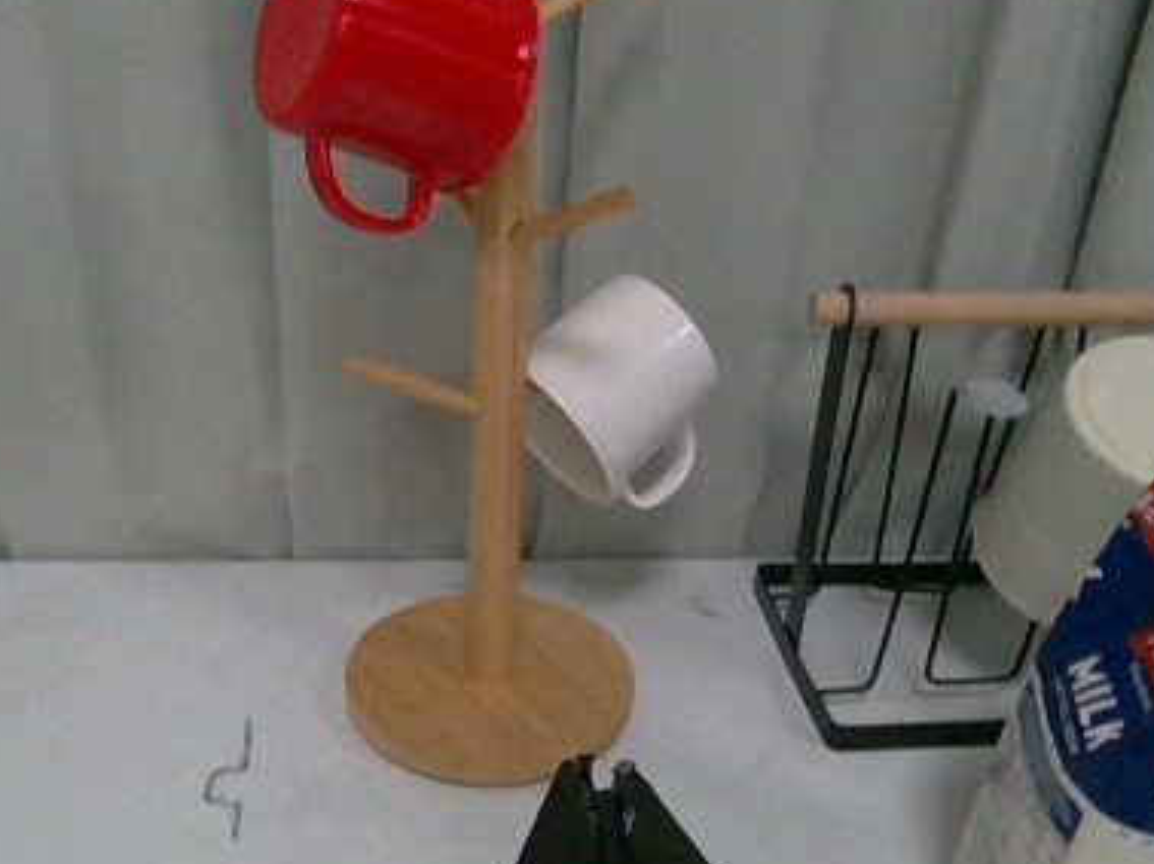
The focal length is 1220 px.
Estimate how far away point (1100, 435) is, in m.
0.430
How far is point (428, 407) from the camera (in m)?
0.574
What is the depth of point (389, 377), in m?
0.439
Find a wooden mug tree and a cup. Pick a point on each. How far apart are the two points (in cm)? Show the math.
Wooden mug tree: pixel (486, 685), depth ≈ 52.7 cm
Cup: pixel (624, 370), depth ≈ 47.3 cm
Gap across the image ≈ 14.0 cm
Depth gap = 52.7 − 47.3 = 5.4 cm
Total distance = √(gap across the image² + depth gap²) = √(14.0² + 5.4²) = 15.0 cm
